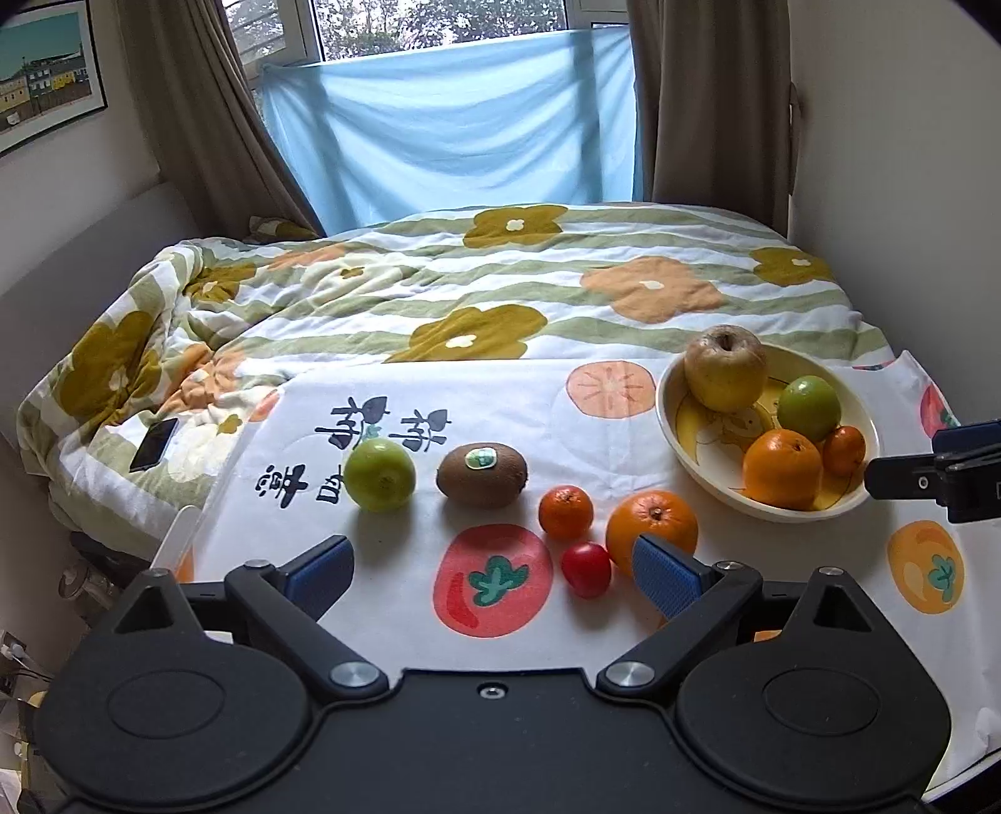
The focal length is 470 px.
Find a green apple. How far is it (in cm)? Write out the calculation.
Pixel: (380, 479)
Opposite edges: (379, 438), (379, 511)
Size in pixels = 511 − 438 = 73 px
True size ≈ 5.2 cm
Distance from the camera = focal length × true size ÷ size in pixels = 470 × 5.2 ÷ 73 = 33.5 cm
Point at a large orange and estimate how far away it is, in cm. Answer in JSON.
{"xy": [655, 513], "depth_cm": 25.9}
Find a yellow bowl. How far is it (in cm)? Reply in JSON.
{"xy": [711, 442], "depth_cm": 34.0}
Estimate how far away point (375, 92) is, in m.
1.245
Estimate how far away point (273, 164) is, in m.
1.346
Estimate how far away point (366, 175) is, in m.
1.464
